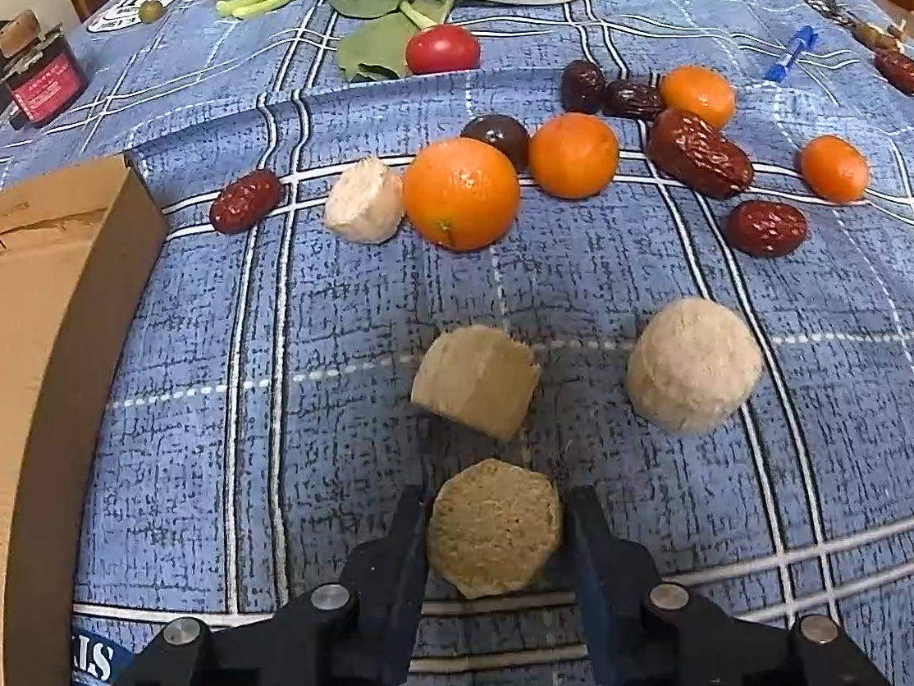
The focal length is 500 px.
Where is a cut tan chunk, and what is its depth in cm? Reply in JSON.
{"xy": [474, 378], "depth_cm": 11.7}
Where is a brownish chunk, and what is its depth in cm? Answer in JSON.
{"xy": [495, 526], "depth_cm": 10.4}
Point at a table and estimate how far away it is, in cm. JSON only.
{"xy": [872, 325], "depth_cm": 15.7}
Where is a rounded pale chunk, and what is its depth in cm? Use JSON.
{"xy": [692, 362], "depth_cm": 11.6}
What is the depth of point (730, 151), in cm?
16.4
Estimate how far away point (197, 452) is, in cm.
13.1
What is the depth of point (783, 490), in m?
0.130
